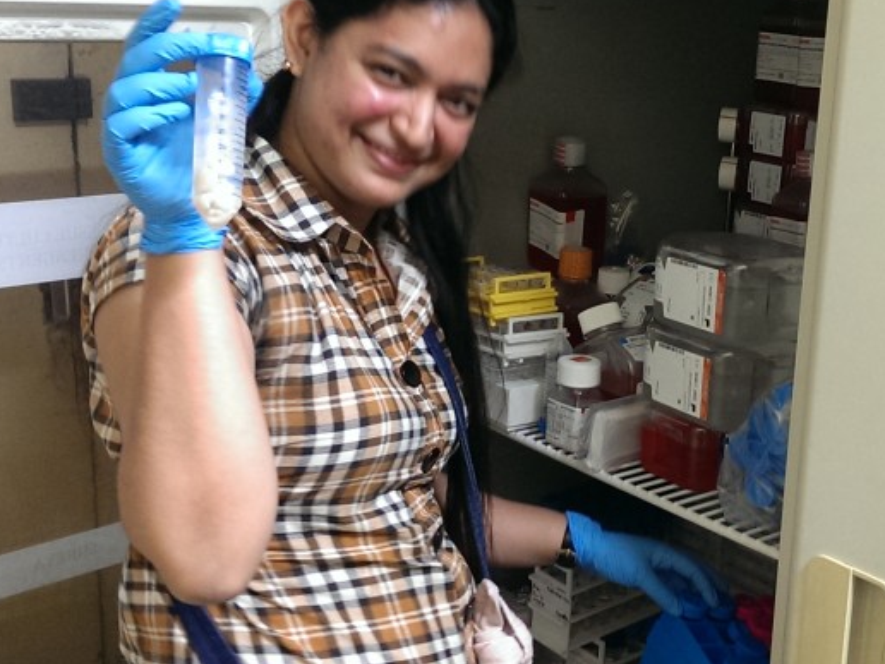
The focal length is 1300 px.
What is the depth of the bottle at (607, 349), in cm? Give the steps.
Opposite edges: (586, 307), (635, 394)
True size: about 10.3 cm
Size in pixels = sqrt((635 - 586)^2 + (394 - 307)^2) = 100 px
Depth = focal length * true size / size in pixels = 1300 * 10.3 / 100 = 133.9 cm
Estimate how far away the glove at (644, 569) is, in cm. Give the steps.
Opposite edges: (566, 527), (721, 606)
True size: about 16.6 cm
Size in pixels = sqrt((721 - 566)^2 + (606 - 527)^2) = 174 px
Depth = focal length * true size / size in pixels = 1300 * 16.6 / 174 = 124.0 cm
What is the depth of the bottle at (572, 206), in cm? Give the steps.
Opposite edges: (558, 137), (556, 271)
True size: about 16.0 cm
Size in pixels = sqrt((558 - 556)^2 + (271 - 137)^2) = 134 px
Depth = focal length * true size / size in pixels = 1300 * 16.0 / 134 = 155.2 cm
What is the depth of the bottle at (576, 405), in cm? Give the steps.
Opposite edges: (587, 354), (560, 450)
True size: about 10.0 cm
Size in pixels = sqrt((587 - 560)^2 + (450 - 354)^2) = 100 px
Depth = focal length * true size / size in pixels = 1300 * 10.0 / 100 = 130.0 cm
